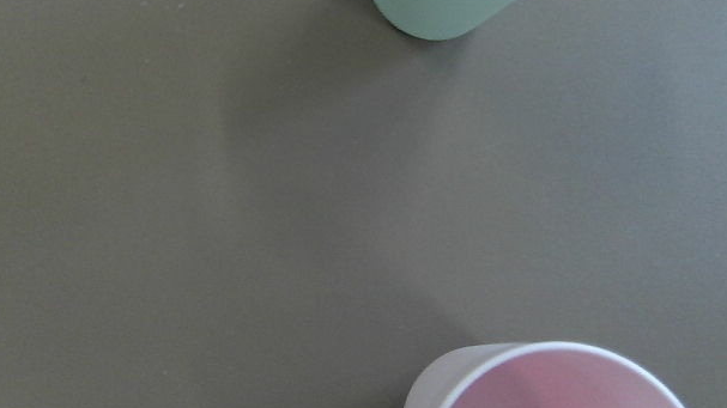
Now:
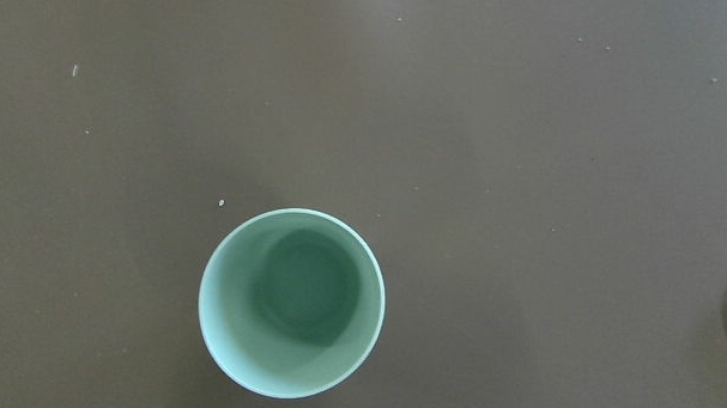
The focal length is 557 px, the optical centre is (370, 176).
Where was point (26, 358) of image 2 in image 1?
out of view
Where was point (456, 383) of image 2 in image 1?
[607, 139]
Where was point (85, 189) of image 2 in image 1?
out of view
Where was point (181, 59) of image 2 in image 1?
out of view
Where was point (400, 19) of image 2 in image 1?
out of view
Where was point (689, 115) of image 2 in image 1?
out of view
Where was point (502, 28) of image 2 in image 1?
out of view
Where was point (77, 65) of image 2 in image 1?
out of view
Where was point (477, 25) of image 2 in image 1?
out of view
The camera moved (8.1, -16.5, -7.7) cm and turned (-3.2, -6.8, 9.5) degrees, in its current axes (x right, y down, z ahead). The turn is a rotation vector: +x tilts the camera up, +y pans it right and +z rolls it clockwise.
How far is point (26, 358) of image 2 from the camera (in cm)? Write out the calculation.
Same point in image 1: out of view, so can't triangulate
Estimated depth ~ 30.0 cm
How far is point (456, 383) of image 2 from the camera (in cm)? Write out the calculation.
Same point in image 1: (607, 139)
Lens distortion: small
Without the rotation = (607, 139) rotated by (3.2, 6.8, -9.5) degrees = (679, 57)
Disparity in y = 57 - 383 = -326 px
Pixels from centre = 57 - 176 = -119 px
Depth = (focal length * move down - pixels from centre * move ahead) / disparity = (557 * (-16.5) - (-119) * (-7.7)) / (-326) = (-9190.5 - 916.3) / (-326) = -10106.8 / (-326) = 31.0 cm
